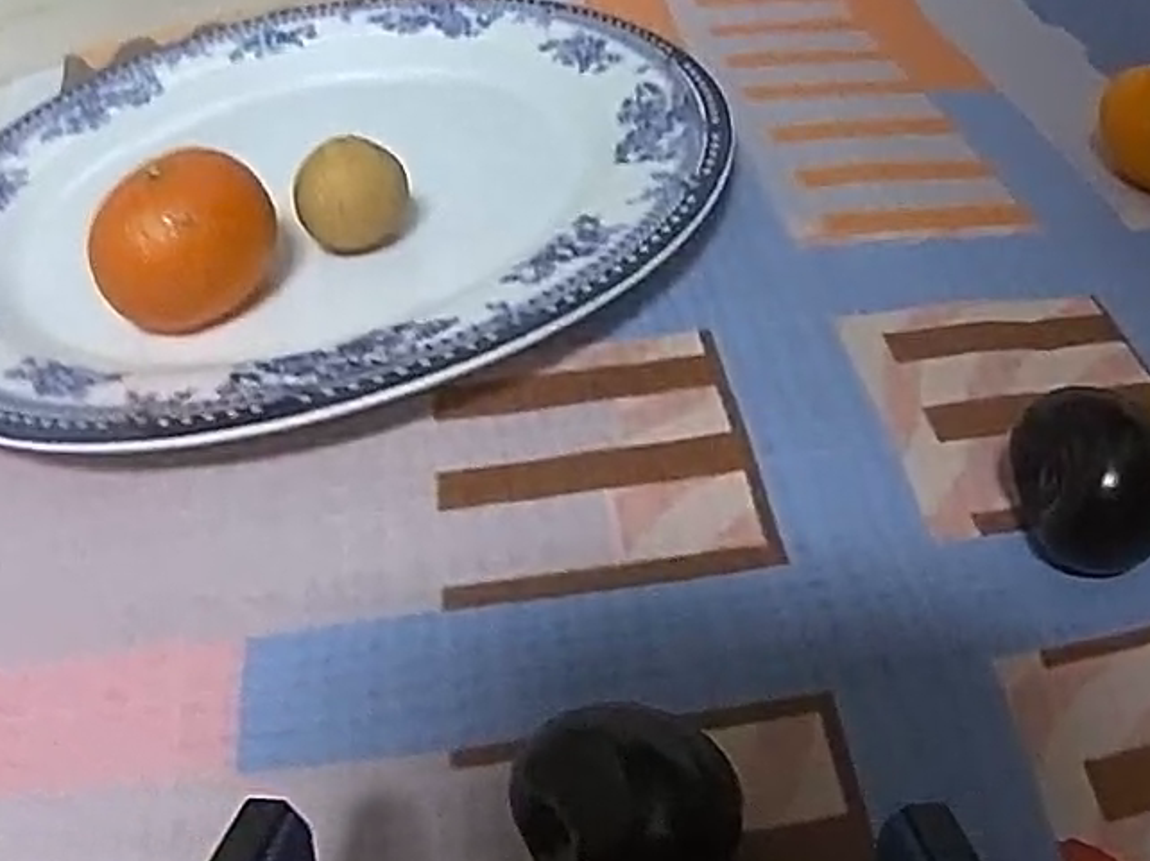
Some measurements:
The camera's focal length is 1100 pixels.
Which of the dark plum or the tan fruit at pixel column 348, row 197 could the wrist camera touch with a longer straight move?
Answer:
the tan fruit
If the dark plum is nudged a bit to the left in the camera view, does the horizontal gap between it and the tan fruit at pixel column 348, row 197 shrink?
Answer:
yes
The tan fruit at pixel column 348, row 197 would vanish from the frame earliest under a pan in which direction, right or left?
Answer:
right
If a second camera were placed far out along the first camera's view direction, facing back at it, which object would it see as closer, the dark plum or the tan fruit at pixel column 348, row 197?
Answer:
the tan fruit
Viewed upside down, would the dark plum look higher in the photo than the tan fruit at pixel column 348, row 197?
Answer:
yes
